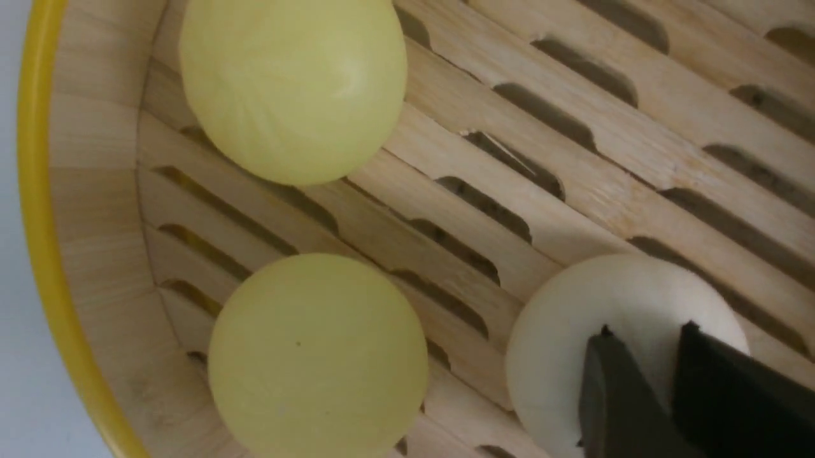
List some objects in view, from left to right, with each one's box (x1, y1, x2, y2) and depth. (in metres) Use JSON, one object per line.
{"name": "bamboo steamer basket", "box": [19, 0, 815, 458], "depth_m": 0.150}
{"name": "yellow round bun", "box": [180, 0, 407, 185], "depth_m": 0.128}
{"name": "yellow round bun", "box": [209, 254, 429, 458], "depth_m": 0.133}

